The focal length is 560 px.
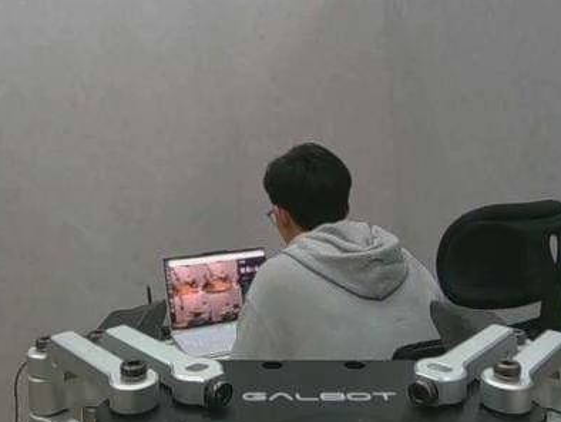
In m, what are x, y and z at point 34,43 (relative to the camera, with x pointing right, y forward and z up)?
(-0.816, 1.825, 0.558)

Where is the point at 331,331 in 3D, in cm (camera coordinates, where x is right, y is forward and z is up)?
(9.5, 105.8, -22.3)

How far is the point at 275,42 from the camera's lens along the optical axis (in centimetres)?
204.7

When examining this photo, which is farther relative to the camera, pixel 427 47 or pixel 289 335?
pixel 427 47

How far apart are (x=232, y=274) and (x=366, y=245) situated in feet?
2.566

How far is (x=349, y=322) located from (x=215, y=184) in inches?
40.90

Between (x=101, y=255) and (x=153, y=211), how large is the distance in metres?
0.225

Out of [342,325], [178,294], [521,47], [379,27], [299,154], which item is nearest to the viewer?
[342,325]

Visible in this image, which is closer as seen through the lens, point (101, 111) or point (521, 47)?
point (521, 47)

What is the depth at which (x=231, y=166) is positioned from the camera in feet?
6.585

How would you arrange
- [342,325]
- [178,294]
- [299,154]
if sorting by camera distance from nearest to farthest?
[342,325] → [299,154] → [178,294]

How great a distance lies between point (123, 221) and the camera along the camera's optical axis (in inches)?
75.14

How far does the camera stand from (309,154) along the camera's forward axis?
121.3 centimetres

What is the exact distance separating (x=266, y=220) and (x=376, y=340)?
1.018 metres

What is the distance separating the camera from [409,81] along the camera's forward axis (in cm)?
202.5

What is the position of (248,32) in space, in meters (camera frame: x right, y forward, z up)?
(-0.115, 2.019, 0.655)

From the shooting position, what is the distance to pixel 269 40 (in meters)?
2.042

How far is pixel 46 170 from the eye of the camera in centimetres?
183.9

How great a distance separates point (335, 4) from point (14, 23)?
114.2cm

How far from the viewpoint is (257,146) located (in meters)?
2.033

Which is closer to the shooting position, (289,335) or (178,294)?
(289,335)

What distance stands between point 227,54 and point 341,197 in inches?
39.23

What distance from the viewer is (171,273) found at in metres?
1.751
